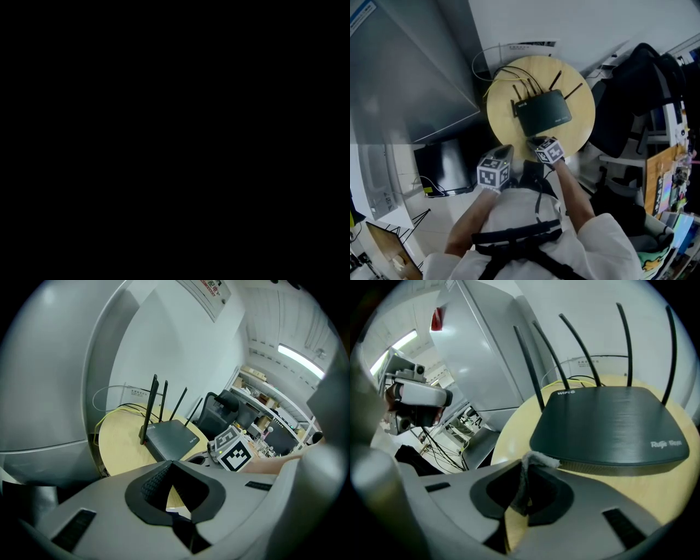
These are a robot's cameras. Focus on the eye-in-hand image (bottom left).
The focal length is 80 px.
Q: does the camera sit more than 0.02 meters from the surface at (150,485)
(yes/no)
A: Yes.
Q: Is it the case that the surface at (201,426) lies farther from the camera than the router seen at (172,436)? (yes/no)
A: Yes.
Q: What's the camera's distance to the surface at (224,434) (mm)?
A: 184 millimeters.
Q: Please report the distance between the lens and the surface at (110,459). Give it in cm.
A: 17.9 centimeters.
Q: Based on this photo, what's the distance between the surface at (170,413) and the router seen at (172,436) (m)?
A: 0.314 meters.
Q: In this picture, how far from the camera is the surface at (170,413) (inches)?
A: 24.6 inches.
